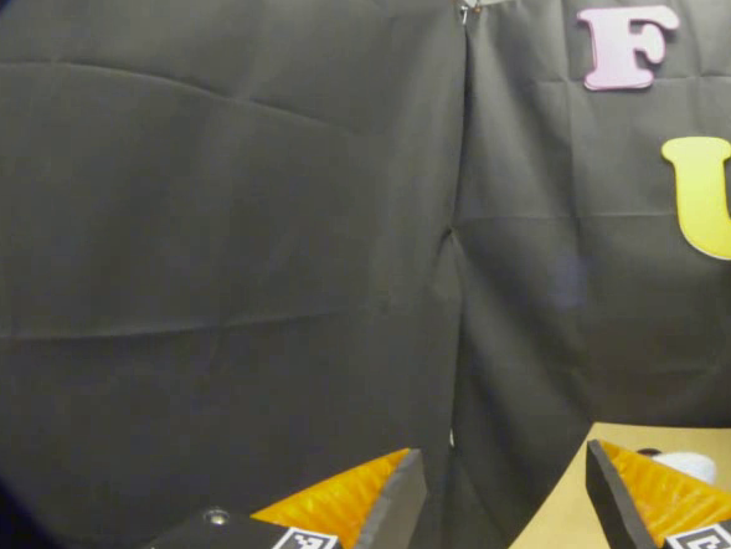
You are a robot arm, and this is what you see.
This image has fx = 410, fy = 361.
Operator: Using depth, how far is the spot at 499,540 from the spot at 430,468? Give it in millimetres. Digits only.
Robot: 592
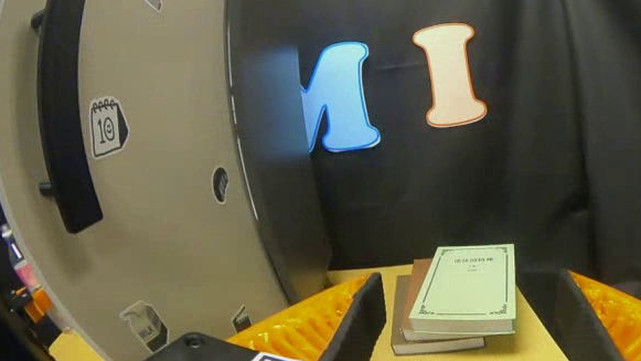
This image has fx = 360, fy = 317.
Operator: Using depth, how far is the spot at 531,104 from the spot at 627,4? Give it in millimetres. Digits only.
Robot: 380
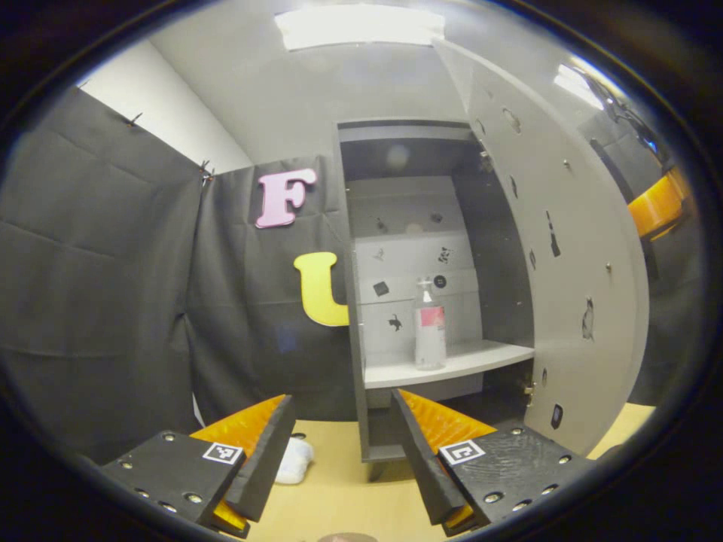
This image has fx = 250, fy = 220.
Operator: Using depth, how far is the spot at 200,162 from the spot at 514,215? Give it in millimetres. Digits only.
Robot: 1709
